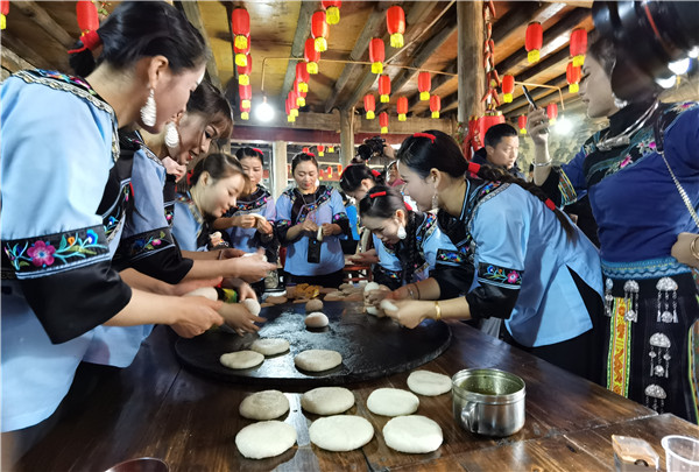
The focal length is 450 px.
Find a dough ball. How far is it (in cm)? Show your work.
Position in the image: (340, 432)
Endpoints: (309, 434), (373, 431)
Size in the image = √((373 − 309)² + (434 − 431)²) = 64 px
Physical size ≈ 11.2 cm
Distance = focal length × physical size ÷ size in the image = 450 × 11.2 ÷ 64 = 78.8 cm
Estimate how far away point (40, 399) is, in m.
0.753
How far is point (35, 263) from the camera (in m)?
0.646
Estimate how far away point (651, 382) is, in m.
1.034
